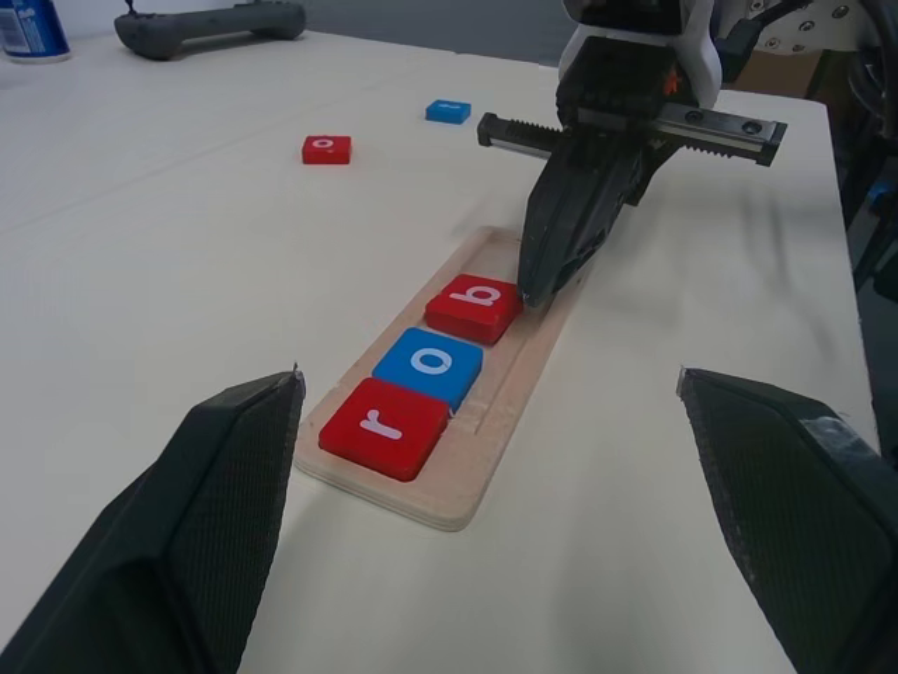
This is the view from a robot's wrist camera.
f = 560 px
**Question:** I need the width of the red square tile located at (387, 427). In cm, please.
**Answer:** 3.2 centimetres

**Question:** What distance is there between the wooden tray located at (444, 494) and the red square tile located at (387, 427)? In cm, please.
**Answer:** 2.7 centimetres

